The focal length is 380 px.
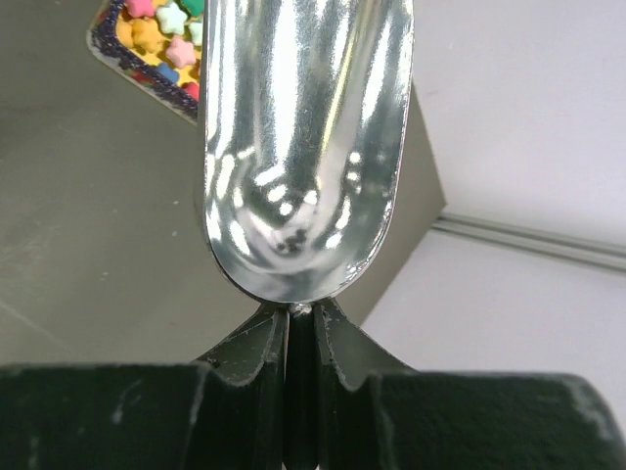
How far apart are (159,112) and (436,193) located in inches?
19.26

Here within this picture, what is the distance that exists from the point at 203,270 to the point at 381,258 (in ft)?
0.993

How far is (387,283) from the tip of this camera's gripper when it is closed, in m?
0.492

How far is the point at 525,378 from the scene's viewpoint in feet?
0.109

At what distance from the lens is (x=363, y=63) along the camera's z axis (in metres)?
0.097

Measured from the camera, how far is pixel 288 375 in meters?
0.097

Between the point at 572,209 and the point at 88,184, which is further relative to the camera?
the point at 572,209

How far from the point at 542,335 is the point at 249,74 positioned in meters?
0.565

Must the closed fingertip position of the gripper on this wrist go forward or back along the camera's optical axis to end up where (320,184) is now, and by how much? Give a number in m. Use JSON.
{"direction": "back", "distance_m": 0.044}

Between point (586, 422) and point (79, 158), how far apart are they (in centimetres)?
33.3

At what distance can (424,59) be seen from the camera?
1.699ft

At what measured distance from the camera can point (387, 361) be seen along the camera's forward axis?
0.079 meters

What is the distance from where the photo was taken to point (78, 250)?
300mm

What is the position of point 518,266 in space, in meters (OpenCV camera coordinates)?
(0.326, 0.045, 0.603)

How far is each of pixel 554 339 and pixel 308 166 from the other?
54.3cm

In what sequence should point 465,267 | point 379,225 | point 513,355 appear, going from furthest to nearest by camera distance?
1. point 465,267
2. point 513,355
3. point 379,225

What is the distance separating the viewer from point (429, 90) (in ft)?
1.799

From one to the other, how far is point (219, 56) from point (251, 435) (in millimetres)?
83

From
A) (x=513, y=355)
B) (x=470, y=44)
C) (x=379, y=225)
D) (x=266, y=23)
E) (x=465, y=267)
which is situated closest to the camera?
(x=266, y=23)

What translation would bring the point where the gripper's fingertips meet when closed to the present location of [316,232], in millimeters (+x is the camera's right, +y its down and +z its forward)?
(5, -22, -42)

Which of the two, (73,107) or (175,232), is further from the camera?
(175,232)

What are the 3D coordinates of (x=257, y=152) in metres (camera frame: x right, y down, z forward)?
(-0.014, -0.022, 0.100)

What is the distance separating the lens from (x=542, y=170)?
0.530 m

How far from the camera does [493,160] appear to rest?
569mm

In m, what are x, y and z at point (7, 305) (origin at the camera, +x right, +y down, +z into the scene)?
(-0.223, 0.049, 0.276)

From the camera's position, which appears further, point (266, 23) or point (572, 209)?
point (572, 209)

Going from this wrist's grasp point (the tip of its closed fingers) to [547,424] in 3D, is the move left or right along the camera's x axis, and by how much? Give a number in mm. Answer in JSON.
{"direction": "right", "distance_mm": 23}
